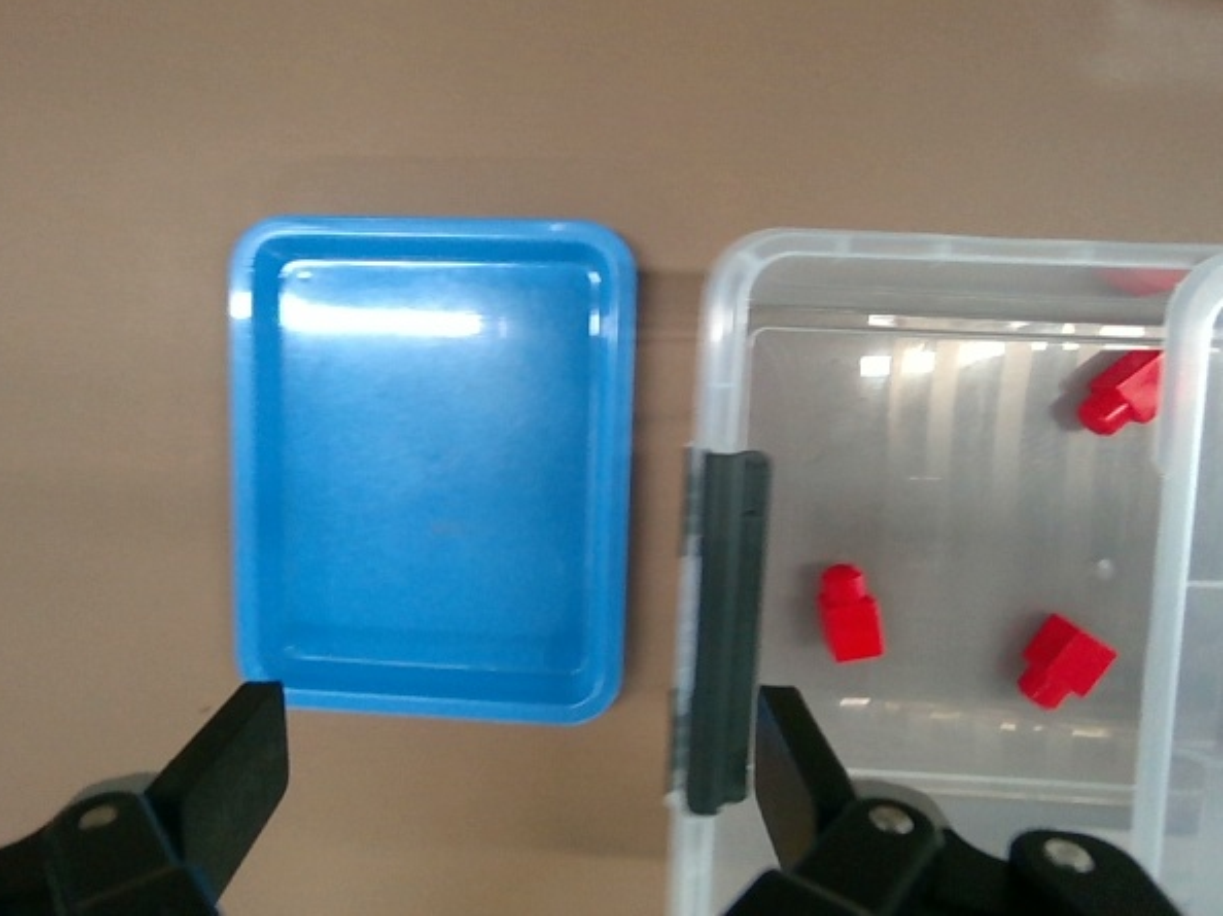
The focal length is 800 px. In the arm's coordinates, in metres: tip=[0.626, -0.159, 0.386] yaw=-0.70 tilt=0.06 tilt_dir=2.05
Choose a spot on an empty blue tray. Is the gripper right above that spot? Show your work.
Empty blue tray: pixel (437, 495)
Spot straight below the gripper: (586, 484)
Error right in the image ≈ -0.103 m
Error up in the image ≈ -0.006 m
Image right, in the arm's axes = (cos(yaw), sin(yaw)) = (cos(-0.70), sin(-0.70)) = (0.765, -0.644)
Image up, in the arm's axes = (-sin(yaw), cos(yaw)) = (0.644, 0.765)
Move = error right × image right + error up × image up = -0.103 × (0.765, -0.644) + (-0.006) × (0.644, 0.765) = (-0.083, 0.062) m
Target = tip + move = (0.626, -0.159) + (-0.083, 0.062) = (0.543, -0.097) m
Distance to move = √((-0.083)² + 0.062²) = 0.104 m
Lined up (within 0.02 m)? 0.104 ≥ 0.02, so no
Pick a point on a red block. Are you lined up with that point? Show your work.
Red block: pixel (851, 610)
Spot straight below the gripper: (586, 484)
Error right in the image ≈ 0.171 m
Error up in the image ≈ -0.078 m
Image right, in the arm's axes = (cos(yaw), sin(yaw)) = (cos(-0.70), sin(-0.70)) = (0.765, -0.644)
Image up, in the arm's axes = (-sin(yaw), cos(yaw)) = (0.644, 0.765)
Move = error right × image right + error up × image up = 0.171 × (0.765, -0.644) + (-0.078) × (0.644, 0.765) = (0.081, -0.170) m
Target = tip + move = (0.626, -0.159) + (0.081, -0.170) = (0.707, -0.329) m
Distance to move = √(0.081² + (-0.170)²) = 0.188 m
Lined up (within 0.02 m)? 0.188 ≥ 0.02, so no
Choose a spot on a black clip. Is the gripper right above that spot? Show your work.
Black clip: pixel (727, 626)
Spot straight below the gripper: (586, 484)
Error right in the image ≈ 0.073 m
Error up in the image ≈ -0.046 m
Image right, in the arm's axes = (cos(yaw), sin(yaw)) = (cos(-0.70), sin(-0.70)) = (0.765, -0.644)
Image up, in the arm's axes = (-sin(yaw), cos(yaw)) = (0.644, 0.765)
Move = error right × image right + error up × image up = 0.073 × (0.765, -0.644) + (-0.046) × (0.644, 0.765) = (0.026, -0.082) m
Target = tip + move = (0.626, -0.159) + (0.026, -0.082) = (0.652, -0.241) m
Distance to move = √(0.026² + (-0.082)²) = 0.086 m
Lined up (within 0.02 m)? 0.086 ≥ 0.02, so no
